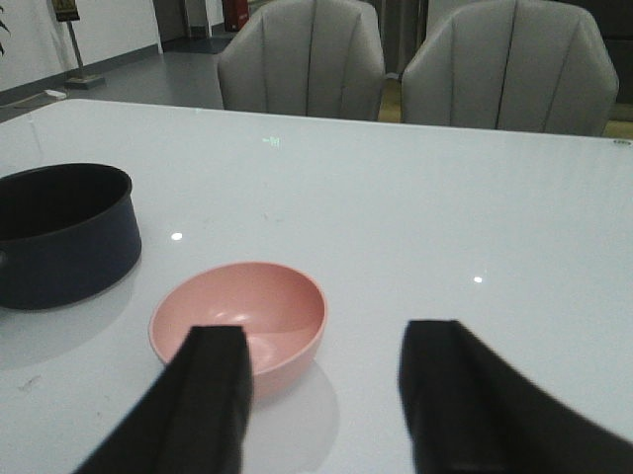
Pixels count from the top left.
Prompt: Tell me the distance from the camera to point (x=117, y=171).
a: 213.2 centimetres b: 29.0 centimetres c: 56.4 centimetres d: 109.7 centimetres
Response: c

Prompt: How far is point (x=359, y=259) from where the picture was taken?
a: 209.5 centimetres b: 52.6 centimetres c: 418.3 centimetres d: 105.0 centimetres
Response: b

Prompt: how far away is point (x=583, y=398) from the camera in this shot
a: 144.3 centimetres b: 36.1 centimetres c: 18.1 centimetres d: 72.2 centimetres
Response: b

